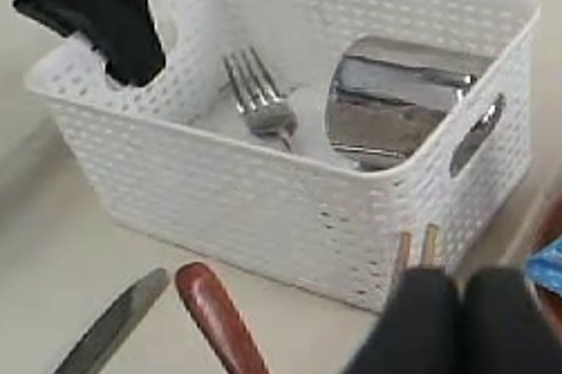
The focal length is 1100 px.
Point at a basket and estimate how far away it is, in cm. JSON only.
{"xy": [169, 157], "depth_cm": 49.1}
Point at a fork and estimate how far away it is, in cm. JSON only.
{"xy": [263, 104], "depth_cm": 62.8}
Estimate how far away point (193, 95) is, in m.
0.635
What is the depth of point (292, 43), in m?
0.618
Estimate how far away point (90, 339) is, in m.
0.508
